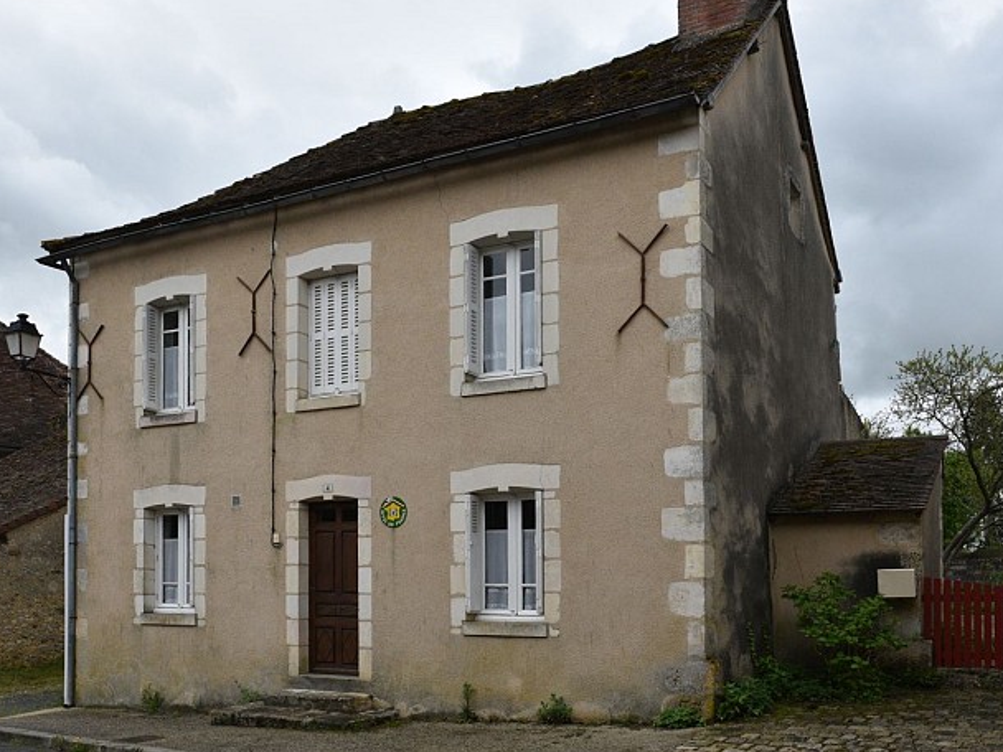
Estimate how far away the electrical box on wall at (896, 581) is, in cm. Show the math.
Opposite edges: (877, 584), (917, 584)
Physical span ≈ 39.2 cm
Apparent span = 917 - 877 = 40 px
Focal length ≈ 1200 px
Depth = focal length * physical span / apparent span = 1200 * 39.2 / 40 = 1176.0 cm
